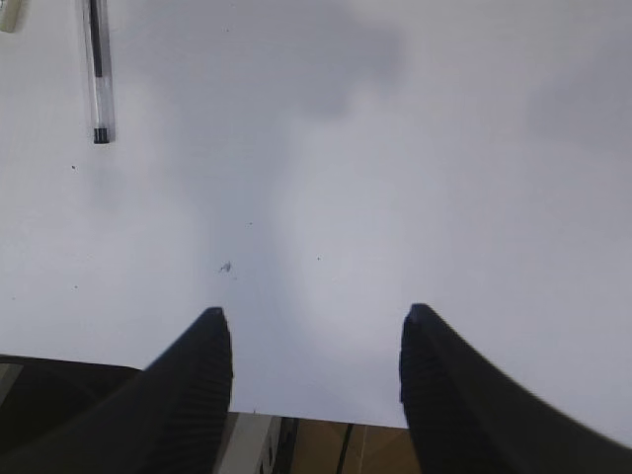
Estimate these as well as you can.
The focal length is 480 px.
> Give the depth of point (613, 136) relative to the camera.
Roughly 28.2 centimetres.
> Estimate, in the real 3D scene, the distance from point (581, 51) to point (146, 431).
Roughly 29.3 centimetres.
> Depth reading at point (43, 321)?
Roughly 30.7 centimetres.
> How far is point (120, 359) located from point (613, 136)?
Roughly 32.8 centimetres.
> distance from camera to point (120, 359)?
Roughly 31.2 centimetres.
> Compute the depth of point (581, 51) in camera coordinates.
Roughly 27.3 centimetres.
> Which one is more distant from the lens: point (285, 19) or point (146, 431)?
Point (285, 19).
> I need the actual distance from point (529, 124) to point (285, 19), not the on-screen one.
Roughly 15.1 centimetres.
